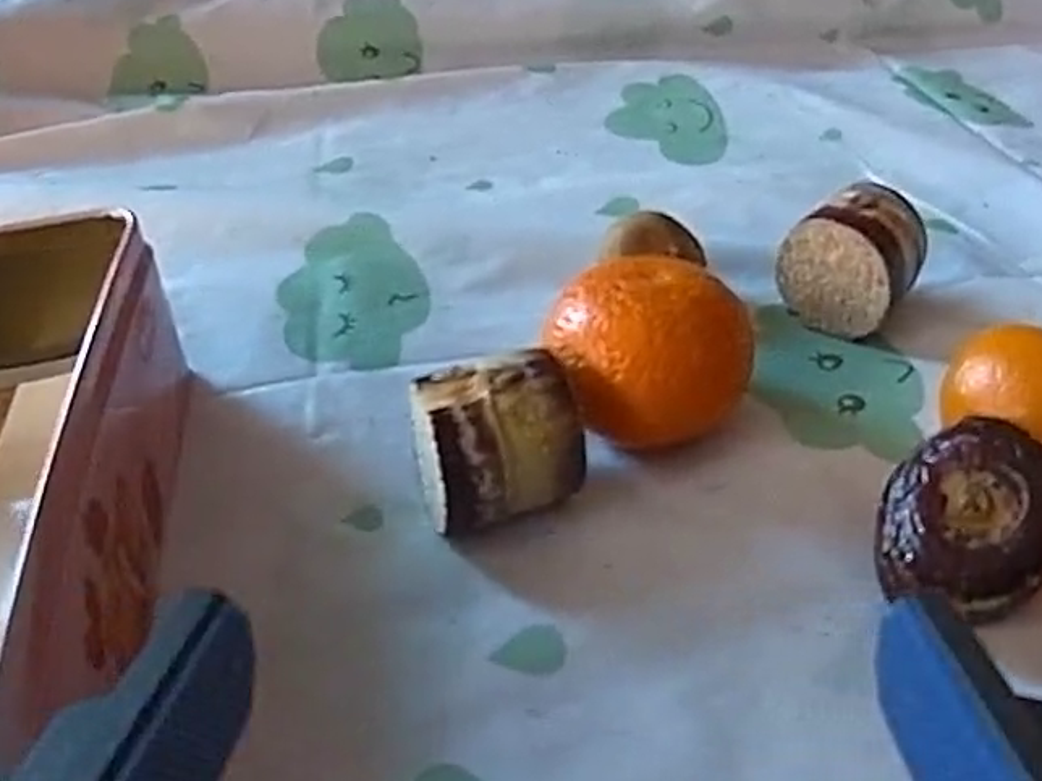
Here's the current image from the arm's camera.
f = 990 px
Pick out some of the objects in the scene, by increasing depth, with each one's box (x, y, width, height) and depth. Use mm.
1. orange fruit: [542, 254, 212, 196], 201 mm
2. brown root vegetable: [599, 210, 108, 57], 255 mm

